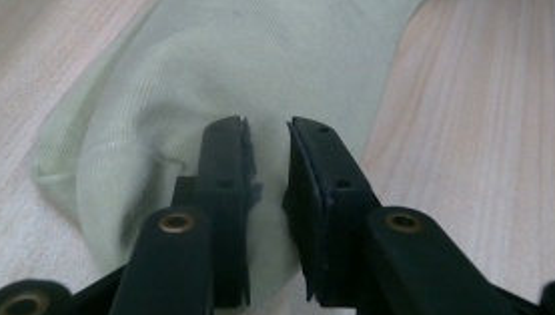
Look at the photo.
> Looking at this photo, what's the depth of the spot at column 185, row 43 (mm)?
98 mm
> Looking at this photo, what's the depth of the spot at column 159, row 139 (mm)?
95 mm
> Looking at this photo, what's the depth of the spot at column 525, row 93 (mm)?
164 mm
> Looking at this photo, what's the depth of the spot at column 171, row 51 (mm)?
97 mm
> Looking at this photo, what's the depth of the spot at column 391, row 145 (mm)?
136 mm
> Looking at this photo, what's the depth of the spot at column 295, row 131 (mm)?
93 mm
